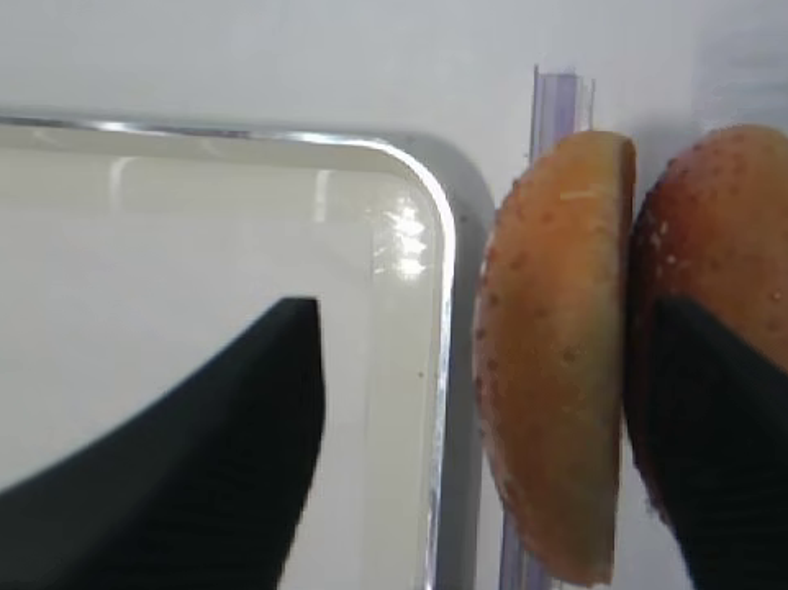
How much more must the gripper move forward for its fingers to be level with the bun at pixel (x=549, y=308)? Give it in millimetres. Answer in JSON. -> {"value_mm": 13}
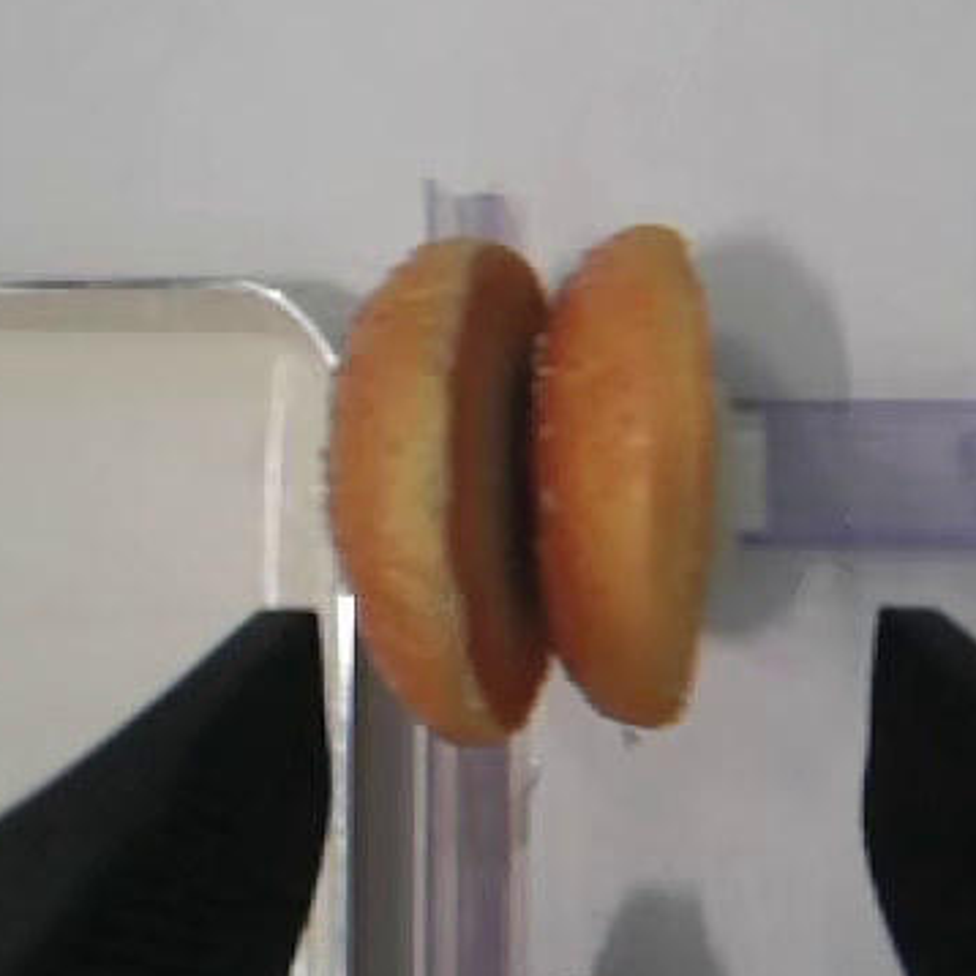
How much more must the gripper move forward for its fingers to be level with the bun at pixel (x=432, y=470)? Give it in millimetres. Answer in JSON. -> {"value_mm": 83}
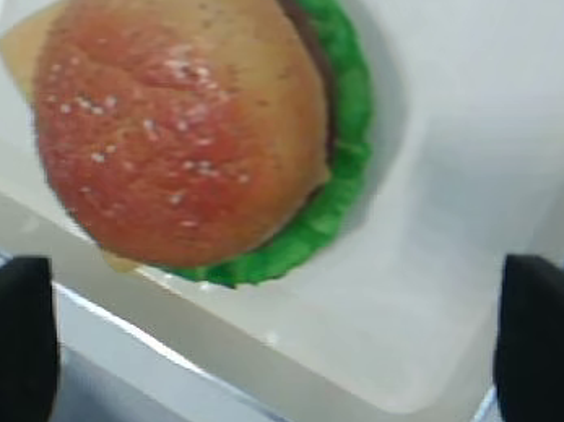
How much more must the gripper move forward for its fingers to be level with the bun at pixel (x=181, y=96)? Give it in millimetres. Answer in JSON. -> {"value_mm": 94}
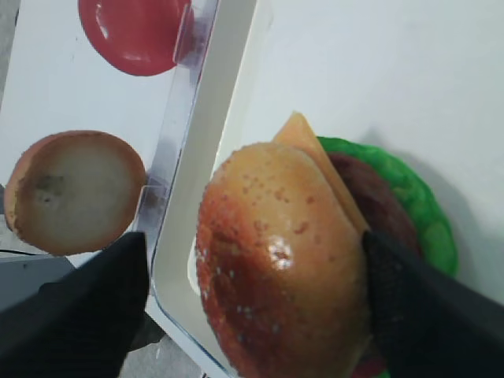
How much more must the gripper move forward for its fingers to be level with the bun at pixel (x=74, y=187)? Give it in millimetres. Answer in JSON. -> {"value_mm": 146}
